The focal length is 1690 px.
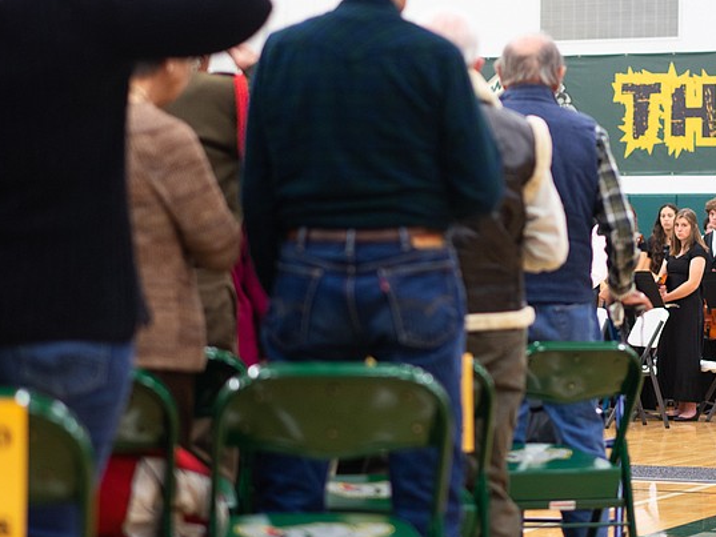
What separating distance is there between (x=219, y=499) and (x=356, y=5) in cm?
97

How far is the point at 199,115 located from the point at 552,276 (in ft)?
4.02

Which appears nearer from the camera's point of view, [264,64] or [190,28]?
[190,28]

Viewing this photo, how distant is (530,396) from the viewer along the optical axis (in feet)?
14.8

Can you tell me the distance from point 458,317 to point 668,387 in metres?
10.1

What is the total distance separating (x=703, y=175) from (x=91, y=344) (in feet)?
46.1

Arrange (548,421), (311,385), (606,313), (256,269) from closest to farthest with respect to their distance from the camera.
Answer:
1. (311,385)
2. (256,269)
3. (548,421)
4. (606,313)

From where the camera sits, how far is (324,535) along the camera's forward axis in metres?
2.99

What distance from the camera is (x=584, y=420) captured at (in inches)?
191

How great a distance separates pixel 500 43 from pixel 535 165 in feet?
43.1

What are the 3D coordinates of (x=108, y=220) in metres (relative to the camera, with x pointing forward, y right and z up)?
(2.35, -0.34, 0.07)

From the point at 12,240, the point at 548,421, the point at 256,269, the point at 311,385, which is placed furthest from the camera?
the point at 548,421

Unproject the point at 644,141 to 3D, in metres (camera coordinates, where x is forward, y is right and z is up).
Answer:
(16.09, 2.76, 1.22)

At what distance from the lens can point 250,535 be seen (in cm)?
300

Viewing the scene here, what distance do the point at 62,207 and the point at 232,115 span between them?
1897mm

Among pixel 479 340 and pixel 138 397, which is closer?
pixel 138 397

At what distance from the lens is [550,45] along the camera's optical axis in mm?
4703

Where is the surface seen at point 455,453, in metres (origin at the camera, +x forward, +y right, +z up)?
(3.22, 0.19, -0.35)

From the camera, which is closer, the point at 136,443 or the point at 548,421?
the point at 136,443

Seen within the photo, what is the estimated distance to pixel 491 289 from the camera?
401 cm

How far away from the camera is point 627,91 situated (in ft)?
53.2

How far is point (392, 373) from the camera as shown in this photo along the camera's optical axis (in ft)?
9.17

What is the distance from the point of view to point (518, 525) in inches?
168
